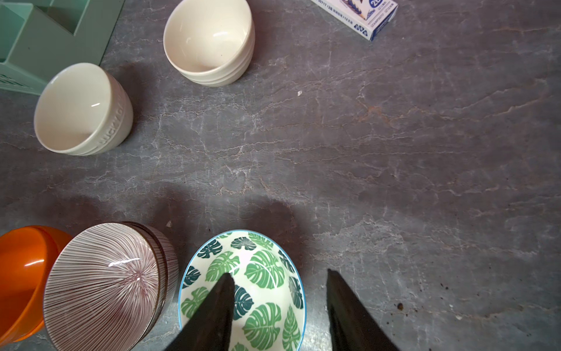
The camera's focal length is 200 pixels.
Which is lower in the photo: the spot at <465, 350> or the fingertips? The spot at <465, 350>.
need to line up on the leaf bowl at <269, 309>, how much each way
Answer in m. 0.009 meters left / 0.130 meters down.
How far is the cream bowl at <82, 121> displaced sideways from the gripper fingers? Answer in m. 0.293 meters left.
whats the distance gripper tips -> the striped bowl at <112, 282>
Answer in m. 0.236 meters.
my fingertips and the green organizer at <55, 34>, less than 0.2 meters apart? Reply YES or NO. NO.
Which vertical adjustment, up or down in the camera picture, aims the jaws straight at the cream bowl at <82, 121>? Up.
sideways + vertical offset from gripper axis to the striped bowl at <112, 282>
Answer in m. 0.188 meters left / 0.115 meters down.
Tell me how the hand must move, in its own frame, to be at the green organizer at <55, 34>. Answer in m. 0.318 meters left / 0.126 meters up / 0.266 meters forward.
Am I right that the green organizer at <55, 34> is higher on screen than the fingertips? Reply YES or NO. YES.
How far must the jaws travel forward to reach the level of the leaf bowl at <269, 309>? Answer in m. 0.066 meters.
